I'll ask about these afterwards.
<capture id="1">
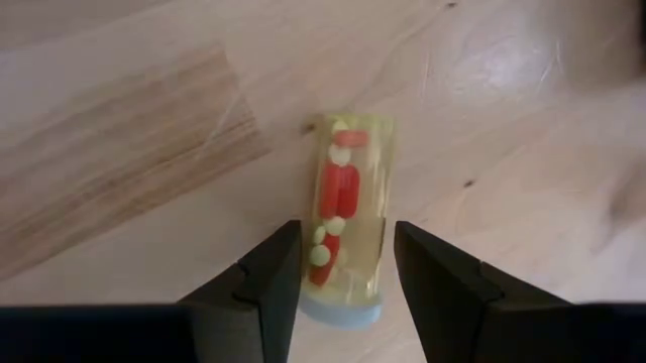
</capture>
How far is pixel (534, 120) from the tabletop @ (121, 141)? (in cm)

Close to 15.8 centimeters.

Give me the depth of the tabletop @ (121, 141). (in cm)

Estimated at 8.2 centimeters.

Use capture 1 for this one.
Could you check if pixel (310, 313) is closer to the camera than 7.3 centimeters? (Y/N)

N

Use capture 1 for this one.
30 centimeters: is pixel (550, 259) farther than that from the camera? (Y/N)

N

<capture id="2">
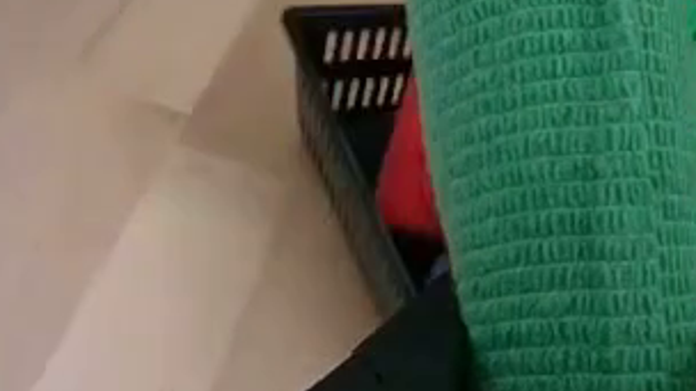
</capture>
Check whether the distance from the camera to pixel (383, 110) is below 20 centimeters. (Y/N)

N

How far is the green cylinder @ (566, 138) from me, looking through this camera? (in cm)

Estimated at 7.7 centimeters.

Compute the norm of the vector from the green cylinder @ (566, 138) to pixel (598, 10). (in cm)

About 1.5 centimeters apart.

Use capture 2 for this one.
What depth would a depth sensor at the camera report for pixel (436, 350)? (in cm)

That's 7.6 centimeters.

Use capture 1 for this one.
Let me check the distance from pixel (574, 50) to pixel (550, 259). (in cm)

Straight line: 10.4 centimeters.

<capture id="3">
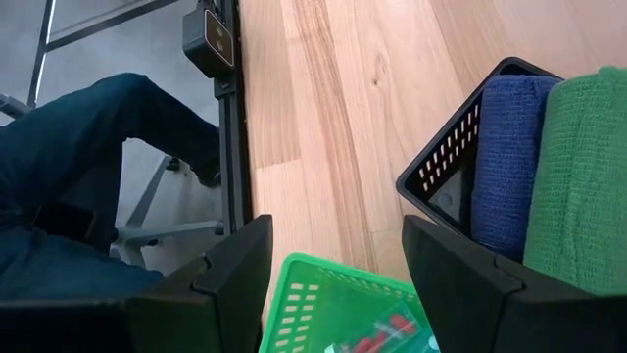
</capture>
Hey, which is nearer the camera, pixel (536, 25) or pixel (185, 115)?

It looks like pixel (536, 25) is nearer.

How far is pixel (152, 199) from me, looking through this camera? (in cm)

Its depth is about 130.1 centimeters.

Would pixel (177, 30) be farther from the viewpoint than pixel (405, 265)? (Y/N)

Y

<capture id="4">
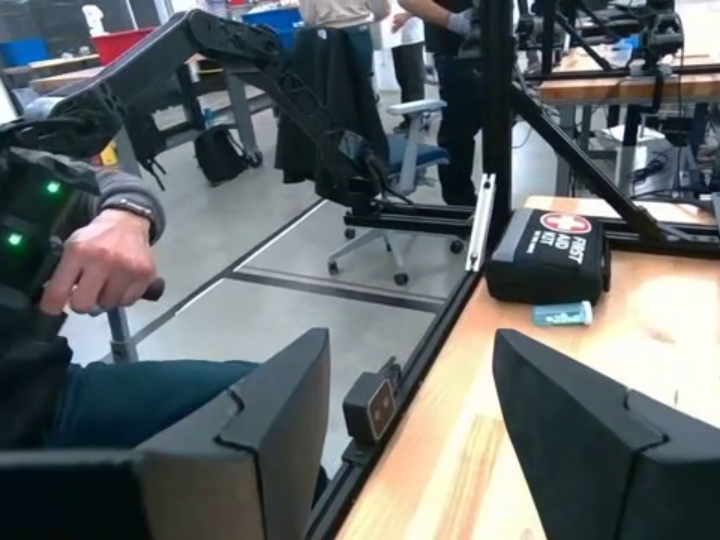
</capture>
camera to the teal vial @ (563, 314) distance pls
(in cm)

I'd say 56.1 centimeters.

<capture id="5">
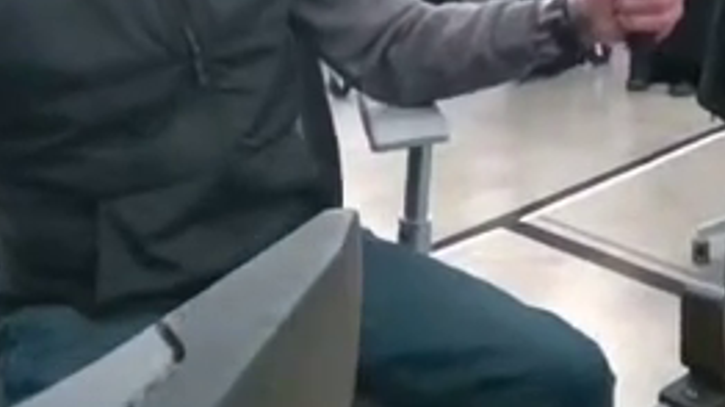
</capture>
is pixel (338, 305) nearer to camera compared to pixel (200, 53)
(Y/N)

Y

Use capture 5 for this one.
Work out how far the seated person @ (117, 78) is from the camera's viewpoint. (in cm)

77.9 centimeters from the camera.

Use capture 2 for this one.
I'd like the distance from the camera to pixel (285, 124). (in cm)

It's roughly 31.2 centimeters from the lens.

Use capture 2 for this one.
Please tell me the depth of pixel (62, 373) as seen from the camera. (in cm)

It's about 23.6 centimeters away.

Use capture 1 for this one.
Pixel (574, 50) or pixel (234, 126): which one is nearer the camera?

I'd say pixel (234, 126).

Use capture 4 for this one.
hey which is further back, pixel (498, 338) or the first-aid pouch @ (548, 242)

My answer is the first-aid pouch @ (548, 242).

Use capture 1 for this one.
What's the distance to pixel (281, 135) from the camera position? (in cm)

Looks like 9.9 centimeters.

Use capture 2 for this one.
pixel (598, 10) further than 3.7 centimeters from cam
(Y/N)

Y

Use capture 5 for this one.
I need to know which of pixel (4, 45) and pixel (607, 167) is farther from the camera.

I'd go with pixel (607, 167).

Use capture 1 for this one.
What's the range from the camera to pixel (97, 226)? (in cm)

Maybe 8.4 centimeters.

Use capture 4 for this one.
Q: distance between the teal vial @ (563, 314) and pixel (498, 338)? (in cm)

That's roughly 50.4 centimeters.

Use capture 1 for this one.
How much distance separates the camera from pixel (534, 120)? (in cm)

14.4 centimeters or so.

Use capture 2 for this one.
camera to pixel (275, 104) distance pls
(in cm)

It's about 31.6 centimeters away.

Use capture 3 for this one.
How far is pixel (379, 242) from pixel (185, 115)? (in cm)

Close to 63.9 centimeters.

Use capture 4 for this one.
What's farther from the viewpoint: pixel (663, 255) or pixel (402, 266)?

pixel (402, 266)

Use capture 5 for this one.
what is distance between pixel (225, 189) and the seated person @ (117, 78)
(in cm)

Roughly 14.0 centimeters.

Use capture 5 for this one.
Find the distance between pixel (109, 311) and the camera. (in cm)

The depth is 84.8 centimeters.

